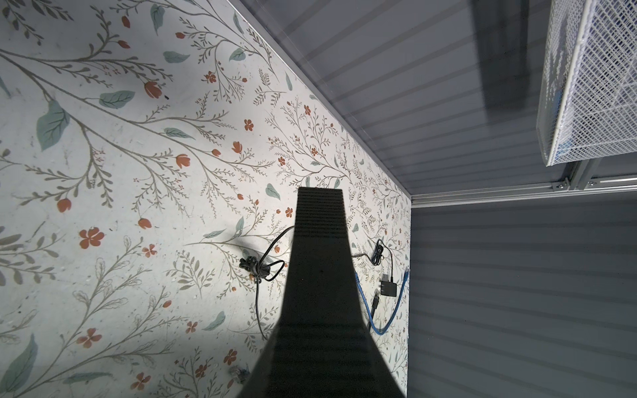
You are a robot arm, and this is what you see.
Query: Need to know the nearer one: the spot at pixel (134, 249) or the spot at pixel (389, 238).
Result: The spot at pixel (134, 249).
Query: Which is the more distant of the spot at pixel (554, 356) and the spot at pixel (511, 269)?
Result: The spot at pixel (511, 269).
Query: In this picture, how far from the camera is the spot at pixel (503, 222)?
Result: Approximately 74.3 cm.
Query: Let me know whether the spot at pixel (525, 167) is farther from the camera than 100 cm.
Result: No.
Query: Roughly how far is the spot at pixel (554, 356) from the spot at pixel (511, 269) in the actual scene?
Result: Approximately 21.3 cm.
